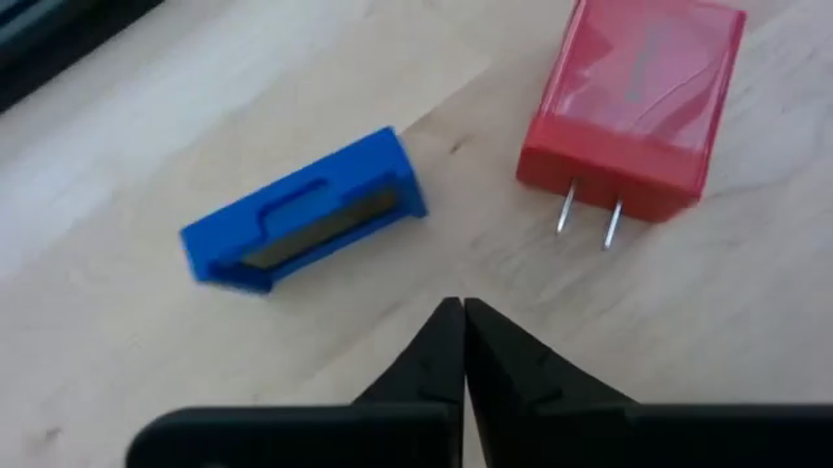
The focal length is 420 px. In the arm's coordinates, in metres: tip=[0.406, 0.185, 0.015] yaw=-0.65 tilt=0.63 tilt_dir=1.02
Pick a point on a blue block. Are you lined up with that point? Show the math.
Blue block: at (306, 213)
Going straight down, the gripper lands at: (458, 318)
Gap right in the image ≈ -0.037 m
Gap up in the image ≈ 0.022 m
Image right, in the arm's axes = (cos(yaw), sin(yaw)) = (cos(-0.65), sin(-0.65)) = (0.796, -0.605)
Image up, in the arm's axes = (-sin(yaw), cos(yaw)) = (0.605, 0.796)
Move = gap right × image right + gap up × image up = -0.037 × (0.796, -0.605) + 0.022 × (0.605, 0.796) = (-0.016, 0.040) m
Goal = tip + move = (0.406, 0.185) + (-0.016, 0.040) = (0.390, 0.225) m
Length of the move = √((-0.016)² + 0.040²) = 0.043 m
Lined up (within 0.02 m)? 0.043 ≥ 0.02, so no
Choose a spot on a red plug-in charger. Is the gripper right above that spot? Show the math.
Red plug-in charger: at (635, 96)
Going straight down, the gripper lands at: (458, 318)
Gap right in the image ≈ 0.046 m
Gap up in the image ≈ 0.052 m
Image right, in the arm's axes = (cos(yaw), sin(yaw)) = (cos(-0.65), sin(-0.65)) = (0.796, -0.605)
Image up, in the arm's axes = (-sin(yaw), cos(yaw)) = (0.605, 0.796)
Move = gap right × image right + gap up × image up = 0.046 × (0.796, -0.605) + 0.052 × (0.605, 0.796) = (0.068, 0.014) m
Goal = tip + move = (0.406, 0.185) + (0.068, 0.014) = (0.474, 0.199) m
Length of the move = √(0.068² + 0.014²) = 0.069 m
Lined up (within 0.02 m)? 0.069 ≥ 0.02, so no
